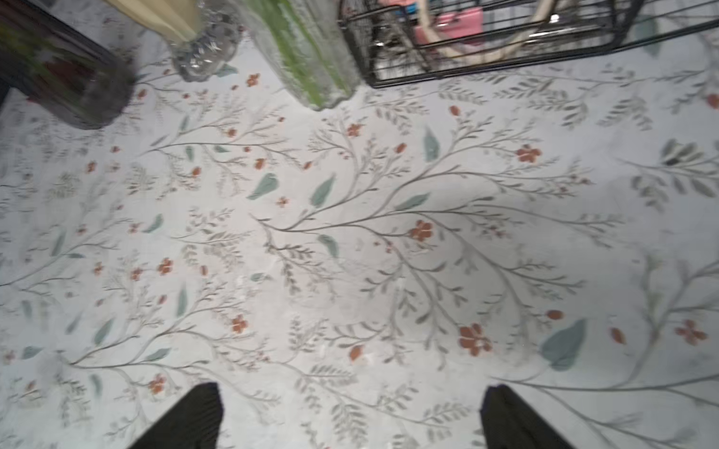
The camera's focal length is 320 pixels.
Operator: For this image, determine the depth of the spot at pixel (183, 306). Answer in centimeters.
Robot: 28.3
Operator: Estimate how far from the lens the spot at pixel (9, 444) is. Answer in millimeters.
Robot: 301
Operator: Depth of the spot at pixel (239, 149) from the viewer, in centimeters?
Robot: 31.7
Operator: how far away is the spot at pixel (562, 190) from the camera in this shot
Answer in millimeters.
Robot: 217
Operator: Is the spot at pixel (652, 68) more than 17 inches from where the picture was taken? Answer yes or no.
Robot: no
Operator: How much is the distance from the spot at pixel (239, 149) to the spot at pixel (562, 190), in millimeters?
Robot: 279
